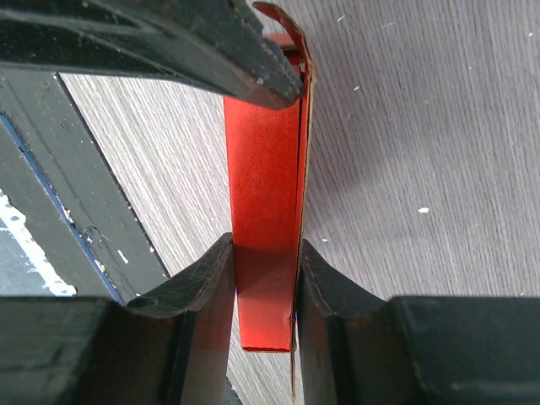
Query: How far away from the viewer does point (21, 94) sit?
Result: Roughly 22.3 cm
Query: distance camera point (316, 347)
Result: Roughly 6.7 cm
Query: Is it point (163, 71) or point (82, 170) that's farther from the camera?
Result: Point (82, 170)
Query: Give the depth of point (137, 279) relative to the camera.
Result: Roughly 27.0 cm
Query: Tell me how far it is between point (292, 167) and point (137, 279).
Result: Roughly 21.4 cm
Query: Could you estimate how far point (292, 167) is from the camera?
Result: Roughly 10.7 cm
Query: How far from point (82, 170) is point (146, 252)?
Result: Roughly 7.6 cm
